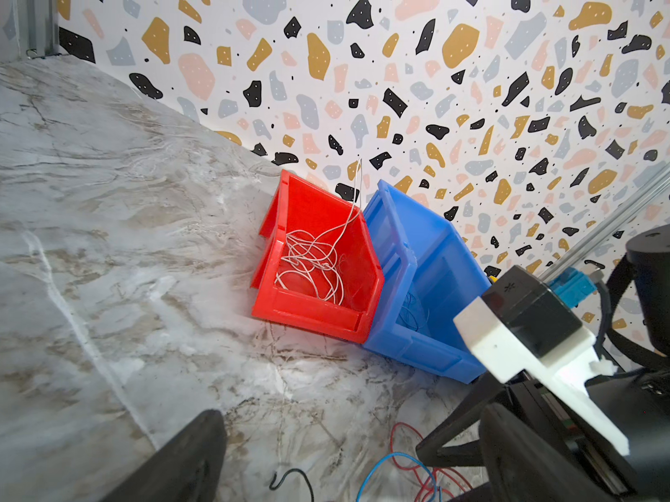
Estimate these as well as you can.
(1) If air were blown at the blue bin at x=436, y=279 from the outside inward toward the photo's middle, which way would the blue bin at x=436, y=279 be pushed, left or right?
Solution: left
(2) Pushing the blue bin at x=436, y=279 from its right side in the image, would it travel toward the middle or the edge of the photo?
Solution: the middle
